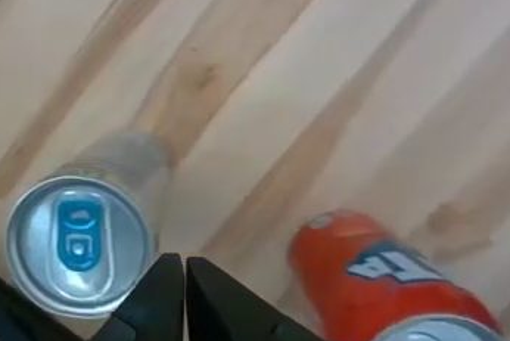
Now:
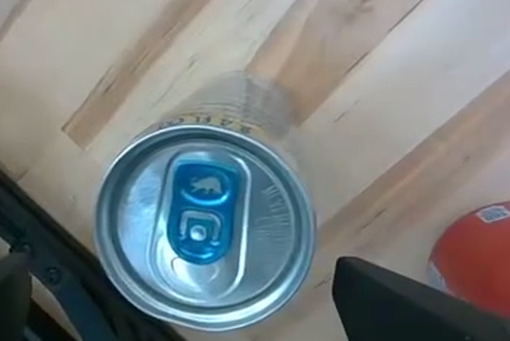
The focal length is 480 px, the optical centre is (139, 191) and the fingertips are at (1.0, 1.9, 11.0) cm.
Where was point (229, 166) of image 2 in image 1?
[93, 201]
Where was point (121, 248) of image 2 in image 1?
[27, 267]
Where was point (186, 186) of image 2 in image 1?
[66, 218]
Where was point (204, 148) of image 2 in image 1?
[75, 190]
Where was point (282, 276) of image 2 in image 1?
[138, 275]
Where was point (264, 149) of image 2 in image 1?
[113, 188]
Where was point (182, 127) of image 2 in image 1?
[57, 178]
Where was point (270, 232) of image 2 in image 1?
[126, 244]
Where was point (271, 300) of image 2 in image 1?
[129, 292]
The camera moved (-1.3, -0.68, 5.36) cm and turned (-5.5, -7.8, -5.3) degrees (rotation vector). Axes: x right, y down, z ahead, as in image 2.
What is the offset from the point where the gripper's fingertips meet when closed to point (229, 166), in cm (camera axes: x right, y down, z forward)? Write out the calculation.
In image 1: (93, 201)
Lens distortion: small
With the camera's turn undone = (93, 201) rotated by (5.5, 7.8, 5.3) degrees = (160, 154)
Disparity in x = 160 − 229 = -69 px
Pixels from centre = 160 − 139 = 21 px
Depth = (focal length × move right − pixels from centre × move ahead) ÷ disparity = (480 × (-1.3) − 21 × 5.36) ÷ (-69) = (-624 − 112.56) ÷ (-69) = -736.56 ÷ (-69) = 10.7 cm
Right of the camera = (x − centre x) × depth ÷ focal length = (229 − 139) × 10.7 ÷ 480 = 2.0 cm
Down from the camera = (y − centre y) × depth ÷ focal length = (166 − 191) × 10.7 ÷ 480 = -0.6 cm
From the fingertips = (right, down, depth) − fingertips = (2.0, -0.6, 10.7) − (1.0, 1.9, 11.0) = (1.0, -2.5, -0.3) cm
Between the fingers? no
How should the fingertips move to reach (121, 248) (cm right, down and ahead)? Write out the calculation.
In image 1: (27, 267)
Lens distortion: small
With the camera's turn undone = (27, 267) rotated by (5.5, 7.8, 5.3) degrees = (91, 212)
Disparity in y = 212 − 248 = -36 px
Pixels from centre = 212 − 191 = 21 px
Depth = (focal length × move down − pixels from centre × move ahead) ÷ disparity = (480 × (-0.68) − 21 × 5.36) ÷ (-36) = (-326.4 − 112.56) ÷ (-36) = -438.96 ÷ (-36) = 12.2 cm
Right of the camera = (x − centre x) × depth ÷ focal length = (121 − 139) × 12.2 ÷ 480 = -0.5 cm
Down from the camera = (y − centre y) × depth ÷ focal length = (248 − 191) × 12.2 ÷ 480 = 1.4 cm
From the fingertips = (right, down, depth) − fingertips = (-0.5, 1.4, 12.2) − (1.0, 1.9, 11.0) = (-1.5, -0.5, 1.2) cm
Between the fingers? maybe
